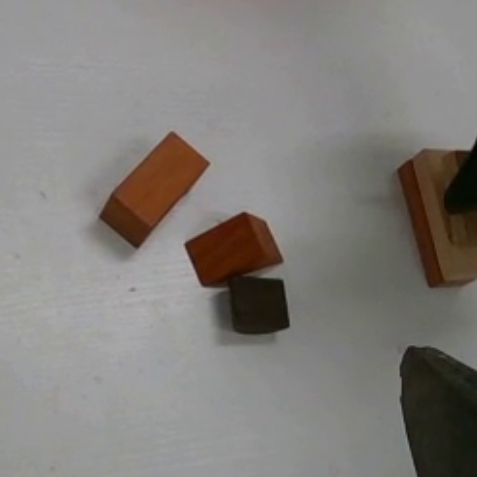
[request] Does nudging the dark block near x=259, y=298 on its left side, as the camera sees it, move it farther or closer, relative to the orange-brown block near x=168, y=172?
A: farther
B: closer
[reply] A
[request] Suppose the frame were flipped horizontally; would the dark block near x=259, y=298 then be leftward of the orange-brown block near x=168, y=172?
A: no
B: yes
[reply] B
